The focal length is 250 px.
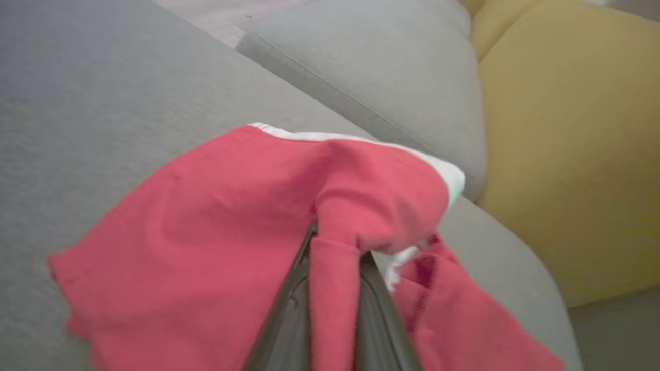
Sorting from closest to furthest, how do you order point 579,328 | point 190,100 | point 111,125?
point 111,125 < point 190,100 < point 579,328

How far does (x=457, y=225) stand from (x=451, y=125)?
0.315 metres

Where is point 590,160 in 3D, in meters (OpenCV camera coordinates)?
(0.380, -0.066, 0.355)

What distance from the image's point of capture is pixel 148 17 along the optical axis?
298 millimetres

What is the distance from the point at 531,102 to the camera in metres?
0.554

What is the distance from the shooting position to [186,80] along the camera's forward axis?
25.1 centimetres

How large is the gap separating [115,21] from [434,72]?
67.8 cm

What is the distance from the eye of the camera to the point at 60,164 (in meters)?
0.155

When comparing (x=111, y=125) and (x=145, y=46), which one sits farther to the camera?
(x=145, y=46)

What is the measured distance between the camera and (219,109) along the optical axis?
24.5 centimetres

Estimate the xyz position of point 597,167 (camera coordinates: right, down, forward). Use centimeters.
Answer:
(38.3, -5.6, 34.7)

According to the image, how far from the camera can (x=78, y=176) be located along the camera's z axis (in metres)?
0.155

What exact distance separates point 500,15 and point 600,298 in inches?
56.51

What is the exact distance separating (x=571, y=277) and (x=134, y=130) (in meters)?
0.675

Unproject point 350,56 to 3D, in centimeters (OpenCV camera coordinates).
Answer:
(4.1, -30.0, 50.6)

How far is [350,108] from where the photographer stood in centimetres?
44.9

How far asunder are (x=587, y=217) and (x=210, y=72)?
1.843 ft

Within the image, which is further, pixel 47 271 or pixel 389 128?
pixel 389 128

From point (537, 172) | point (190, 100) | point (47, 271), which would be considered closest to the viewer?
point (47, 271)

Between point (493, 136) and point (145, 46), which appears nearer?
point (145, 46)

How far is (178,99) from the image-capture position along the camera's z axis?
0.230 metres

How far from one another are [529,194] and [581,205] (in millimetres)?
70

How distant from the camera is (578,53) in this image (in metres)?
0.514
